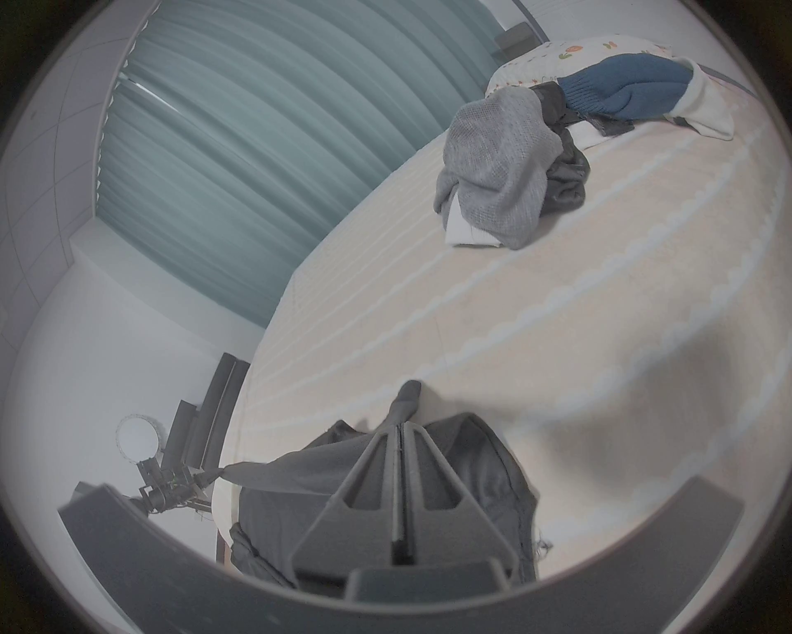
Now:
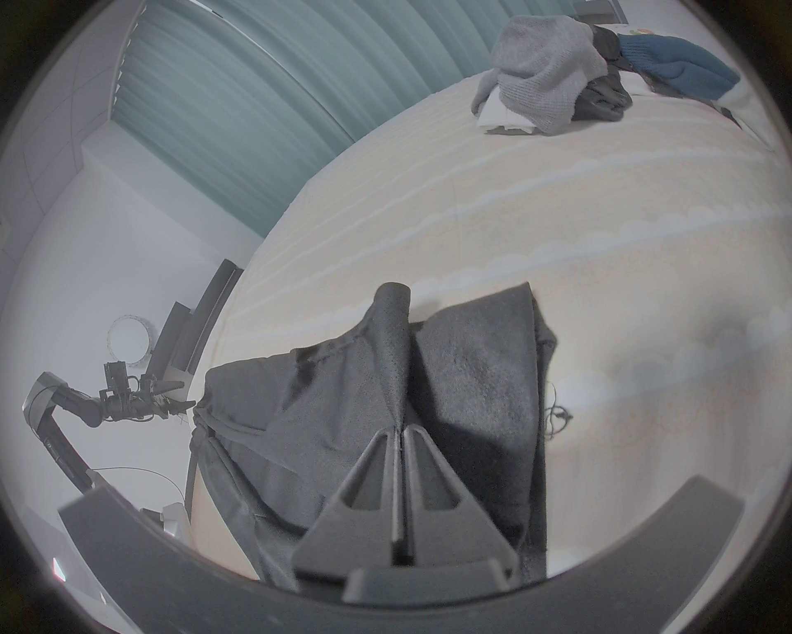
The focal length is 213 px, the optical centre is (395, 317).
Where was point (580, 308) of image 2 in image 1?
[556, 470]
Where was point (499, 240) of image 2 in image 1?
[489, 404]
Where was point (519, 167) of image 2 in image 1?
[495, 304]
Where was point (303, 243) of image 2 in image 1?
[306, 363]
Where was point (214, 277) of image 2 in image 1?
[216, 372]
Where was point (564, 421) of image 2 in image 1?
[547, 550]
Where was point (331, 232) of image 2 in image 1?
[332, 358]
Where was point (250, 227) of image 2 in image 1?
[246, 318]
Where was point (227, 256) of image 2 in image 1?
[227, 349]
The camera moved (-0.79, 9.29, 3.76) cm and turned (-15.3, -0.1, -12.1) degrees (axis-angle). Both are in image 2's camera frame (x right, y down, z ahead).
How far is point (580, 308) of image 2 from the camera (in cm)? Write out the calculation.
In image 1: (556, 470)
Lens distortion: too large to triangulate
Depth ≈ 8.6 cm
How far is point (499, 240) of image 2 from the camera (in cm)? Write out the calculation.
In image 1: (489, 404)
Lens distortion: too large to triangulate
Depth ≈ 13.3 cm
